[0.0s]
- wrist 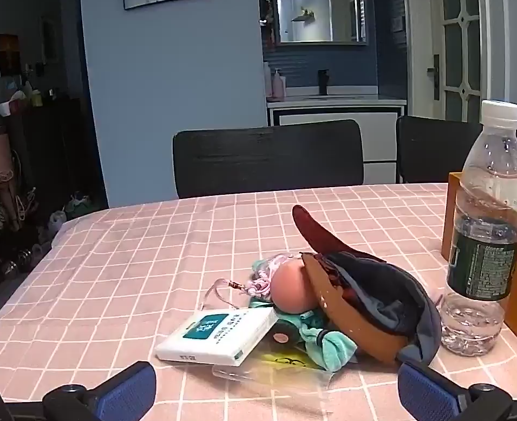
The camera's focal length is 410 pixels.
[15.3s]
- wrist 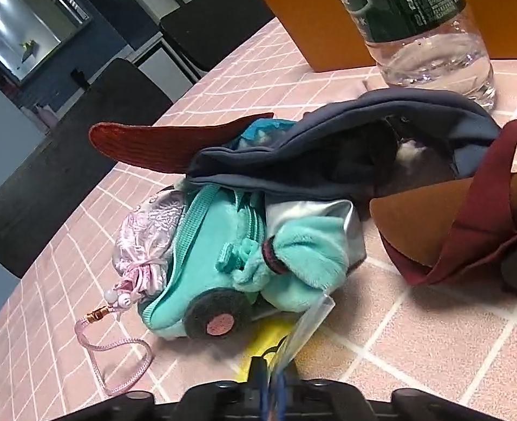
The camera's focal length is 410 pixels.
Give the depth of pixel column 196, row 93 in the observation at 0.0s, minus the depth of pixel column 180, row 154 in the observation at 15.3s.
181.3 cm

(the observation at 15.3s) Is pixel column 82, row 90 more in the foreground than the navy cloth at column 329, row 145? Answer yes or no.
no

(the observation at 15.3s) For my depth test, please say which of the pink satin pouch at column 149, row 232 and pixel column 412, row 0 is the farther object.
the pink satin pouch at column 149, row 232

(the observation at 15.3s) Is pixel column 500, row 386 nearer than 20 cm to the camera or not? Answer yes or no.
yes

